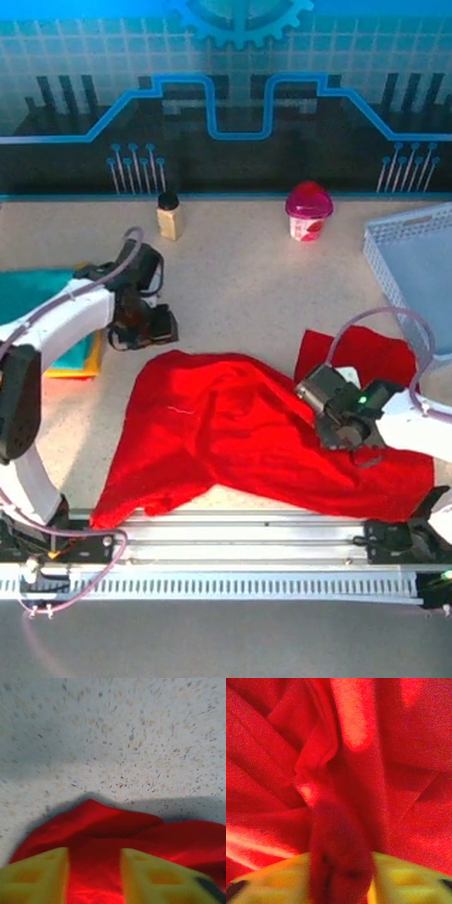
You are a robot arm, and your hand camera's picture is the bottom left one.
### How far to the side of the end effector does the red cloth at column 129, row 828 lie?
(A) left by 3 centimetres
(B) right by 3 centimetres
B

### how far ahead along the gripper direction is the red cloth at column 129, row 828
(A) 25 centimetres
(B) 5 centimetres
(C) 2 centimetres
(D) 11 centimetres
B

